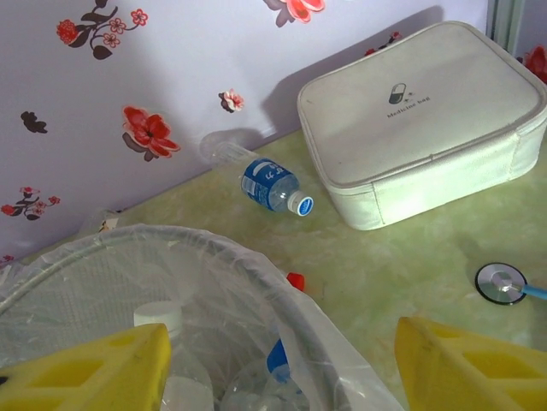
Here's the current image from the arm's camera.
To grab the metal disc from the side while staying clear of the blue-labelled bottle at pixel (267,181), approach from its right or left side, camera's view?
Right.
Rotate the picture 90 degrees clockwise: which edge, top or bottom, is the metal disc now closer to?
Bottom.
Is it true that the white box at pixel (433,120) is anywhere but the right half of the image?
No.
